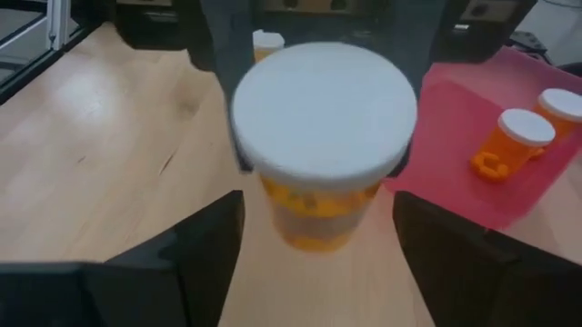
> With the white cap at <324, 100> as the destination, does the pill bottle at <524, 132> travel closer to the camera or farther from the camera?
closer
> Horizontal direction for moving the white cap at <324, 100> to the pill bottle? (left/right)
right
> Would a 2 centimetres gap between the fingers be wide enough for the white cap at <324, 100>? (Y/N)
N
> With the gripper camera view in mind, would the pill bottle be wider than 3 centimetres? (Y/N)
Y
